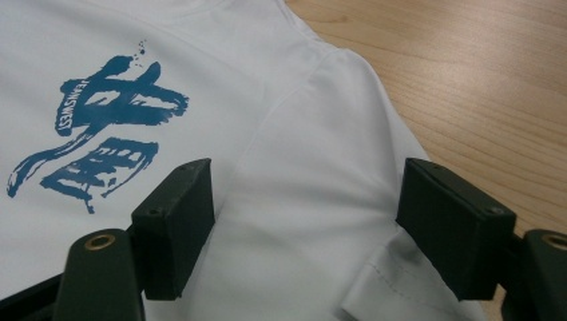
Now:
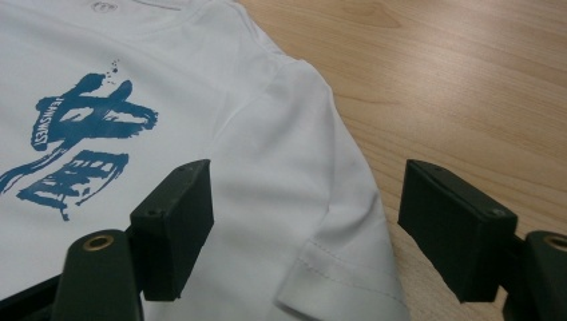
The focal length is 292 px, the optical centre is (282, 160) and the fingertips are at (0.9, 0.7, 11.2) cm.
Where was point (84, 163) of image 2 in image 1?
[111, 151]
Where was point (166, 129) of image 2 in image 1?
[198, 116]
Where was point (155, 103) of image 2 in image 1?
[186, 88]
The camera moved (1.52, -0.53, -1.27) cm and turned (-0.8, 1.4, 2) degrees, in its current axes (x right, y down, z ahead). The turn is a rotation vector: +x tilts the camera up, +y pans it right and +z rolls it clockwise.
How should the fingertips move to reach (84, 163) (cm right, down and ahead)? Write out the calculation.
In image 1: (111, 151)
Lens distortion: small
Without the rotation = (111, 151) rotated by (0.8, -1.4, -2) degrees = (101, 153)
Disparity in x = 101 − 84 = 17 px
Pixels from centre = 101 − 282 = -181 px
Depth = (focal length × move right − pixels from centre × move ahead) ÷ disparity = (292 × 1.52 − (-181) × (-1.27)) ÷ 17 = (443.84 − 229.87) ÷ 17 = 213.97 ÷ 17 = 12.6 cm
Right of the camera = (x − centre x) × depth ÷ focal length = (84 − 282) × 12.6 ÷ 292 = -8.5 cm
Down from the camera = (y − centre y) × depth ÷ focal length = (163 − 160) × 12.6 ÷ 292 = 0.1 cm
Offset = (right, down, depth) − fingertips = (-8.5, 0.1, 12.6) − (0.9, 0.7, 11.2) = (-9.4, -0.6, 1.4) cm
Is that point where the fingertips would close? no
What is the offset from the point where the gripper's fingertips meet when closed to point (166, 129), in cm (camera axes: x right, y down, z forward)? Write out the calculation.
In image 1: (198, 116)
Lens distortion: small
Without the rotation = (198, 116) rotated by (0.8, -1.4, -2) degrees = (188, 115)
Disparity in x = 188 − 166 = 22 px
Pixels from centre = 188 − 282 = -94 px
Depth = (focal length × move right − pixels from centre × move ahead) ÷ disparity = (292 × 1.52 − (-94) × (-1.27)) ÷ 22 = (443.84 − 119.38) ÷ 22 = 324.46 ÷ 22 = 14.7 cm
Right of the camera = (x − centre x) × depth ÷ focal length = (166 − 282) × 14.7 ÷ 292 = -5.8 cm
Down from the camera = (y − centre y) × depth ÷ focal length = (129 − 160) × 14.7 ÷ 292 = -1.6 cm
Offset = (right, down, depth) − fingertips = (-5.8, -1.6, 14.7) − (0.9, 0.7, 11.2) = (-6.7, -2.3, 3.5) cm
Is that point where the fingertips would close? no
